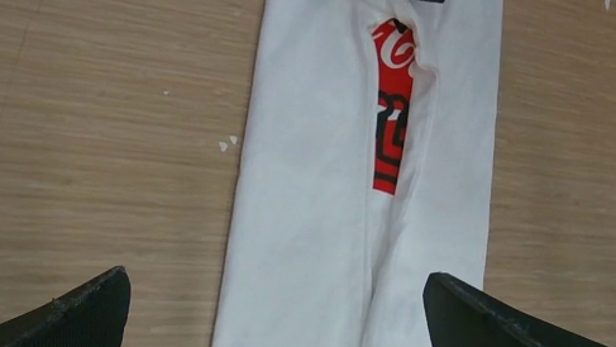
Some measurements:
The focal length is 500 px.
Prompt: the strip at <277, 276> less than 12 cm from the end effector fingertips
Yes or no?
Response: No

